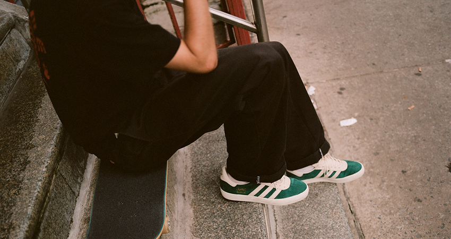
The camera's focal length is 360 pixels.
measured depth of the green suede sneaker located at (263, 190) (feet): 4.0
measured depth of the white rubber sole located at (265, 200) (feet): 4.1
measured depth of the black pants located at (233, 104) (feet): 3.3
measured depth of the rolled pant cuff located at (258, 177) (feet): 3.9
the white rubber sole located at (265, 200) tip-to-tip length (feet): 0.9
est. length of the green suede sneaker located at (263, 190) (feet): 1.0
